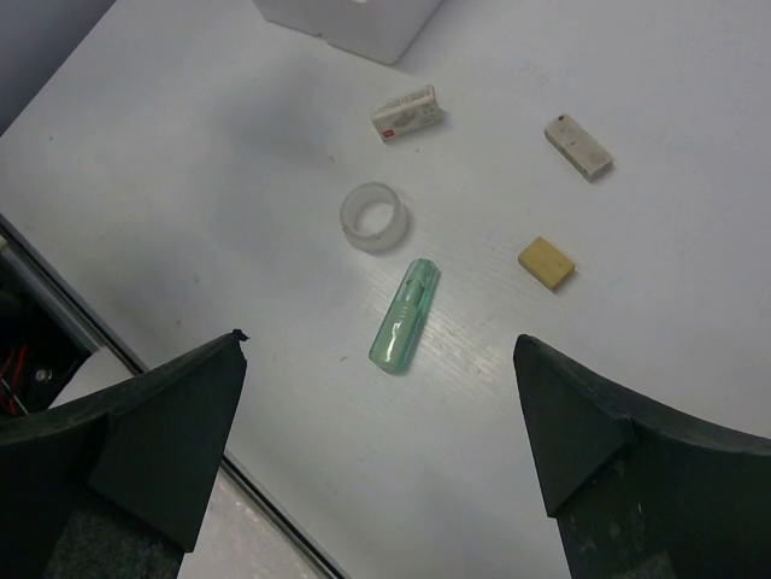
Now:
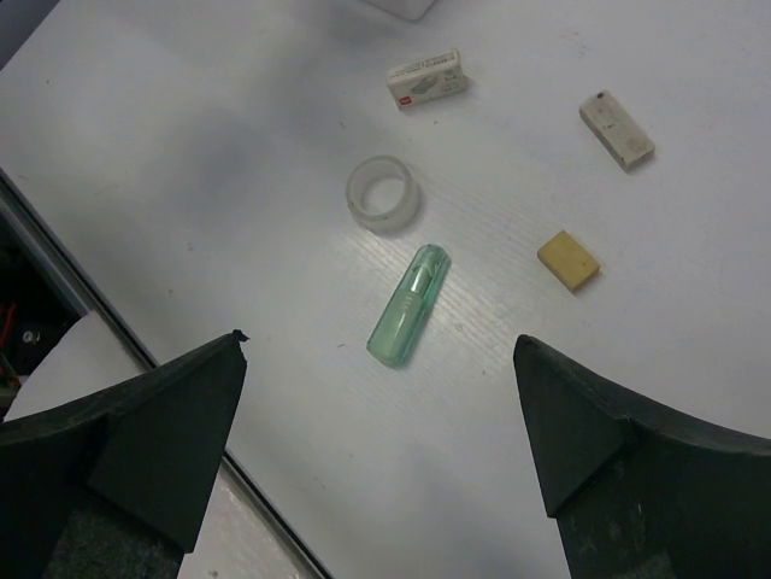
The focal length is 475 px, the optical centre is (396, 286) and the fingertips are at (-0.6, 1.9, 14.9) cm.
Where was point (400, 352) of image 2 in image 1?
[400, 359]
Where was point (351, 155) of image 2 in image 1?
[342, 184]
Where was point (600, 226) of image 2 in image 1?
[572, 230]
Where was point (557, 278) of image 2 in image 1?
[537, 279]
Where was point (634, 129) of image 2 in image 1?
[593, 145]
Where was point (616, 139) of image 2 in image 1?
[578, 154]
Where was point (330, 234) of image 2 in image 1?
[328, 257]
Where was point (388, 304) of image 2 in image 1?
[385, 316]
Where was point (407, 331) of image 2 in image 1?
[405, 339]
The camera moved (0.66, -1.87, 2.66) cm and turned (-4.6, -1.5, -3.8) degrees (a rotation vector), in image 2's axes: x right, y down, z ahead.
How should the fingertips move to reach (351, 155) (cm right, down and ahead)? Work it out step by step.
In image 1: (342, 184)
Lens distortion: small
With the camera's turn undone = (342, 184) rotated by (4.6, 1.5, 3.8) degrees = (362, 141)
Disparity in y = 141 - 155 = -14 px
Pixels from centre = 141 - 286 = -145 px
Depth = (focal length * move down - pixels from centre * move ahead) / disparity = (475 * (-1.87) - (-145) * 2.66) / (-14) = (-888.25 - (-385.7)) / (-14) = -502.55 / (-14) = 35.9 cm
Right of the camera = (x - centre x) * depth / focal length = (351 - 396) * 35.9 / 475 = -3.4 cm
Down from the camera = (y - centre y) * depth / focal length = (155 - 286) * 35.9 / 475 = -9.9 cm
Offset = (right, down, depth) - fingertips = (-3.4, -9.9, 35.9) - (-0.6, 1.9, 14.9) = (-2.8, -11.8, 21.0) cm
Between the fingers? no
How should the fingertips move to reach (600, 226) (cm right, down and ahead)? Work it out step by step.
In image 1: (572, 230)
Lens distortion: small
With the camera's turn undone = (572, 230) rotated by (4.6, 1.5, 3.8) degrees = (593, 203)
Disparity in y = 203 - 226 = -23 px
Pixels from centre = 203 - 286 = -83 px
Depth = (focal length * move down - pixels from centre * move ahead) / disparity = (475 * (-1.87) - (-83) * 2.66) / (-23) = (-888.25 - (-220.78)) / (-23) = -667.47 / (-23) = 29.0 cm
Right of the camera = (x - centre x) * depth / focal length = (600 - 396) * 29.0 / 475 = 12.5 cm
Down from the camera = (y - centre y) * depth / focal length = (226 - 286) * 29.0 / 475 = -3.7 cm
Offset = (right, down, depth) - fingertips = (12.5, -3.7, 29.0) - (-0.6, 1.9, 14.9) = (13.1, -5.6, 14.1) cm
Between the fingers? no
